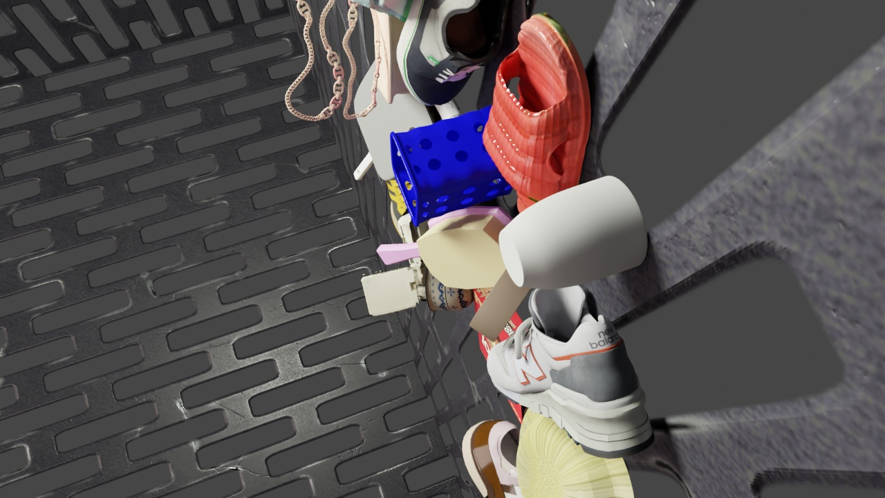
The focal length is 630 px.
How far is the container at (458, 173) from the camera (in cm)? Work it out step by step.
Edges: (396, 182), (491, 157)
Real size parallel to the image plane ≈ 10.3 cm
Size in the image = √((491 − 396)² + (182 − 157)²) = 98 px
Distance from the camera = focal length × real size ÷ size in the image = 630 × 10.3 ÷ 98 = 66.2 cm
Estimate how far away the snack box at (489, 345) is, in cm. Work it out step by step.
Edges: (475, 289), (520, 422)
Real size parallel to the image plane ≈ 19.5 cm
Size in the image = √((520 − 475)² + (422 − 289)²) = 140 px
Distance from the camera = focal length × real size ÷ size in the image = 630 × 19.5 ÷ 140 = 87.8 cm
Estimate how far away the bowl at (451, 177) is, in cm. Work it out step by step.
Edges: (397, 182), (489, 155)
Real size parallel to the image plane ≈ 12.1 cm
Size in the image = √((489 − 397)² + (182 − 155)²) = 96 px
Distance from the camera = focal length × real size ÷ size in the image = 630 × 12.1 ÷ 96 = 79.4 cm
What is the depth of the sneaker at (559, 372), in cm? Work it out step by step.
Edges: (501, 341), (649, 446)
Real size parallel to the image plane ≈ 17.2 cm
Size in the image = √((649 − 501)² + (446 − 341)²) = 181 px
Distance from the camera = focal length × real size ÷ size in the image = 630 × 17.2 ÷ 181 = 59.9 cm
